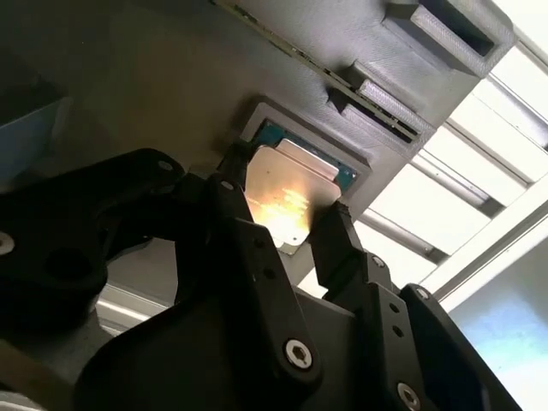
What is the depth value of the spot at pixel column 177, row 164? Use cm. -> 11.5
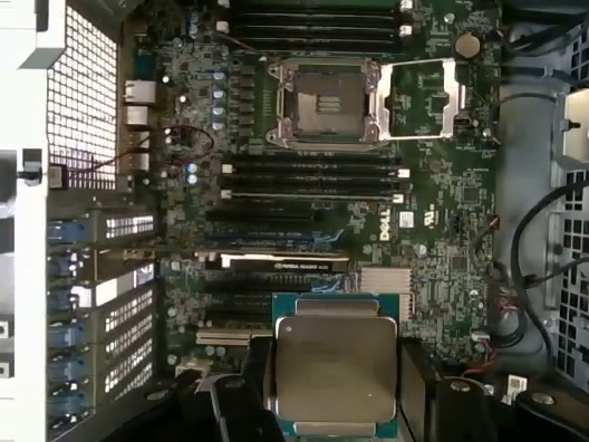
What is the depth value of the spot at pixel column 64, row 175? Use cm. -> 25.0
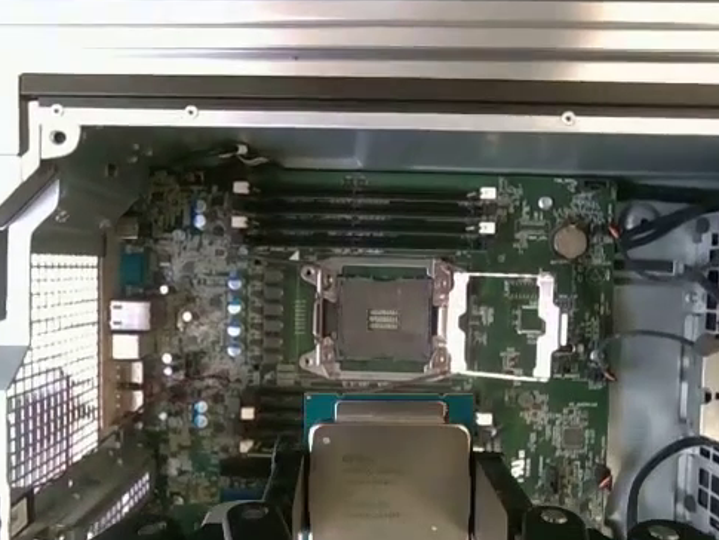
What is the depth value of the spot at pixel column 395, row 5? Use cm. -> 21.4
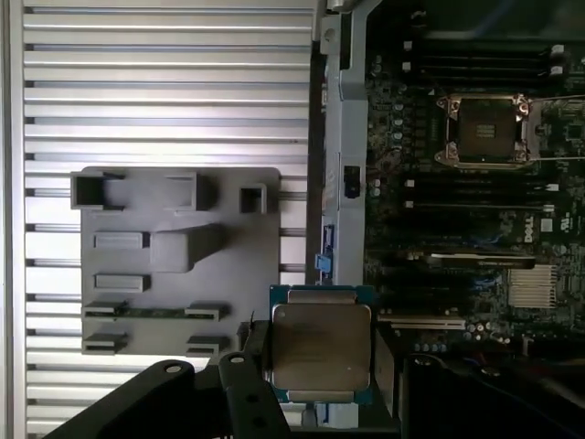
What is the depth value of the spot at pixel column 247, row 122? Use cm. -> 39.3
